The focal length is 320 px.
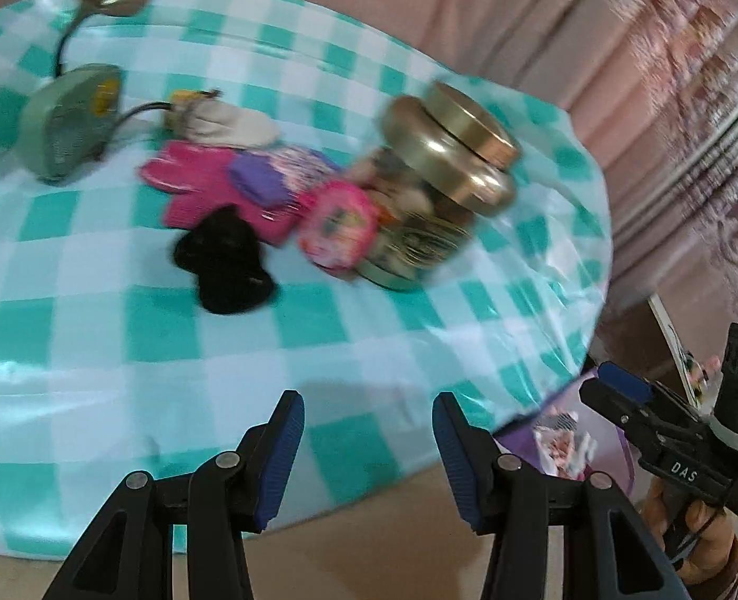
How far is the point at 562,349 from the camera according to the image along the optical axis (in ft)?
1.367

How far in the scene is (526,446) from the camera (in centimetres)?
28.4

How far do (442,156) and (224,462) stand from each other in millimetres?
213

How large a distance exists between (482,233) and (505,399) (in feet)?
0.906

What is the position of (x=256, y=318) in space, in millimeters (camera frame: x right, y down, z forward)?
(-81, 13, 223)

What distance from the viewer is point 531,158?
1.458ft

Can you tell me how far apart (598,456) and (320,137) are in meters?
0.726

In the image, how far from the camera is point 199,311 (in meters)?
0.202

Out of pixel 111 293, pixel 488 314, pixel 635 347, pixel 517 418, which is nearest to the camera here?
pixel 111 293

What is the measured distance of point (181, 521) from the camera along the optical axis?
0.195 ft

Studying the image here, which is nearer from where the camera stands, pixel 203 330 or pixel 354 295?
pixel 203 330

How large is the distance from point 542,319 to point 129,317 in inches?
19.20

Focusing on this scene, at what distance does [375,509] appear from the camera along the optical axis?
0.609ft

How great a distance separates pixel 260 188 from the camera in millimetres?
252

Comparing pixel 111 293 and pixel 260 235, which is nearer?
pixel 111 293

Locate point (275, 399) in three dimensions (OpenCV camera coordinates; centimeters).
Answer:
(-6.1, 6.4, 19.9)

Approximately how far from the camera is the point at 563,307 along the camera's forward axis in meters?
0.452

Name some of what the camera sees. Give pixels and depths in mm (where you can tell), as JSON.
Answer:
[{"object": "round pink pouch", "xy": [337, 223], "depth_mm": 239}, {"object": "green-checked tablecloth", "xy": [108, 339], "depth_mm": 156}, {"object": "black cloth", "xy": [225, 260], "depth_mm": 202}, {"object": "gold-lidded glass jar", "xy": [435, 186]}, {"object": "gooseneck", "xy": [70, 123]}, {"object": "pink cloth", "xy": [203, 192], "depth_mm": 241}]
